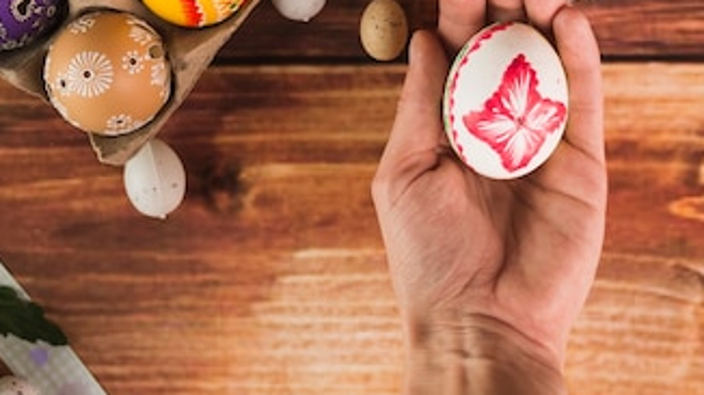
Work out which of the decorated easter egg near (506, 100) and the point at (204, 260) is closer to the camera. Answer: decorated easter egg near (506, 100)
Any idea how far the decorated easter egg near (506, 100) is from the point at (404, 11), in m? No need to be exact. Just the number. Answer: 0.09
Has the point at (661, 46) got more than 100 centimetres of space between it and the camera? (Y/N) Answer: N
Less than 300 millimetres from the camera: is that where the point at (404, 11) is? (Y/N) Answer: N
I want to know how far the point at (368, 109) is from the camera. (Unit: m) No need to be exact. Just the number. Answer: 0.67
